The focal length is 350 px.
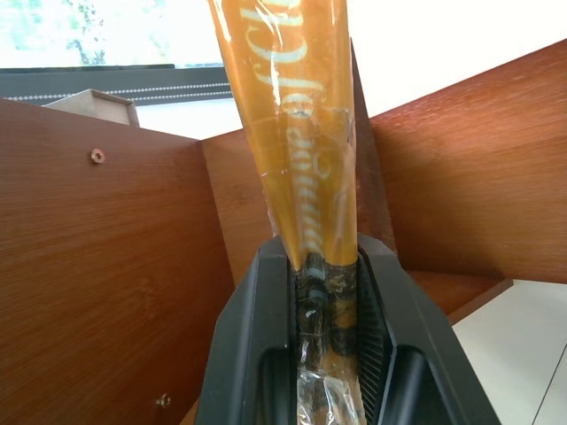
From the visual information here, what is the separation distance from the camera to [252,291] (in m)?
0.067

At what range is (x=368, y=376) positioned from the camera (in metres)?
0.068

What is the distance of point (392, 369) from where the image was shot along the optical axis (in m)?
0.061

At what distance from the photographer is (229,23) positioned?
0.216 ft

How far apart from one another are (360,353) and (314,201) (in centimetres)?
3.4

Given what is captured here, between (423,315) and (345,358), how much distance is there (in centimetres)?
2.0

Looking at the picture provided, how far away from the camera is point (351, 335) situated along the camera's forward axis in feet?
0.240

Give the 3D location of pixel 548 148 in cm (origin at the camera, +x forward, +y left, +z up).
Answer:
(23.8, -18.4, 4.6)

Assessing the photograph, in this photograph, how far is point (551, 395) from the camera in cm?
28.6

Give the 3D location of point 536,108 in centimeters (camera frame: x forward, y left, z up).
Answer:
(23.7, -17.4, 7.3)

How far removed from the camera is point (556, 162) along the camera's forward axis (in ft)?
0.777

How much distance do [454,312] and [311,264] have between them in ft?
0.625

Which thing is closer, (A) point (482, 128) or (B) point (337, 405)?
(B) point (337, 405)

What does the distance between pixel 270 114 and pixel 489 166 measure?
0.868 feet

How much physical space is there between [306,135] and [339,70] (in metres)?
0.014

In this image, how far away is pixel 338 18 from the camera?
0.218 feet

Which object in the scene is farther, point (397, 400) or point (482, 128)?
point (482, 128)

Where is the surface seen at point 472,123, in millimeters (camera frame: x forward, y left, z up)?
(273, -150, 72)

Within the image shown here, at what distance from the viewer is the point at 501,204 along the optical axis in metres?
0.272

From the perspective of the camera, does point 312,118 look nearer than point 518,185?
Yes

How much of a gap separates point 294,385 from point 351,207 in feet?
0.117
